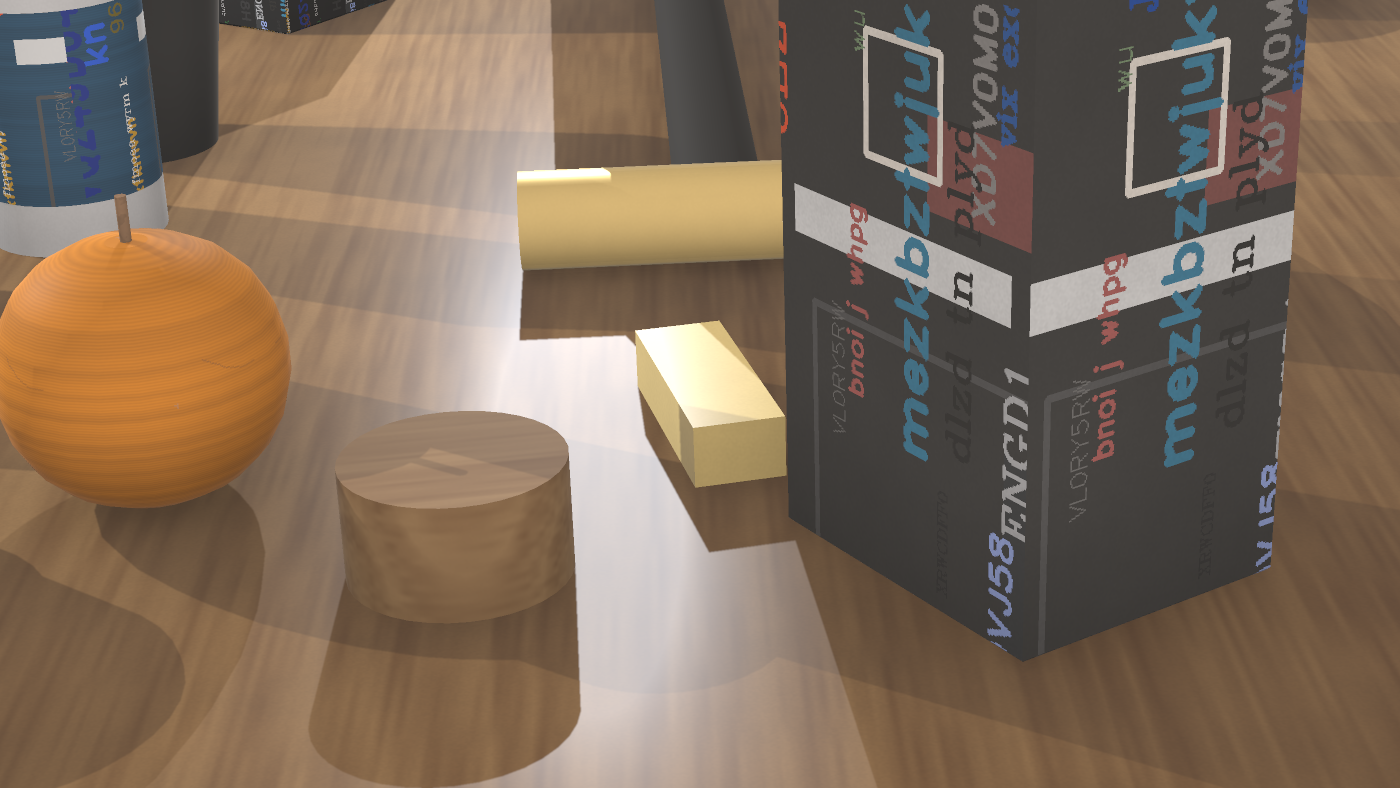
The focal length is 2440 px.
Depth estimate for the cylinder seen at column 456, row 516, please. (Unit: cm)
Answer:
47.3
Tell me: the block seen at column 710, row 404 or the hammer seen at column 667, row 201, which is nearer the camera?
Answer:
block
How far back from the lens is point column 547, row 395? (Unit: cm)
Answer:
58.6
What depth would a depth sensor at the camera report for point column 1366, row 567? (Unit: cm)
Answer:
49.1
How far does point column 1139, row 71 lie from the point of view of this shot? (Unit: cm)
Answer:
42.7
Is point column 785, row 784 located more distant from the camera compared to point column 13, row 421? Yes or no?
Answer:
no
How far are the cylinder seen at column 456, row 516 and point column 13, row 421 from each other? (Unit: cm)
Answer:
10.7
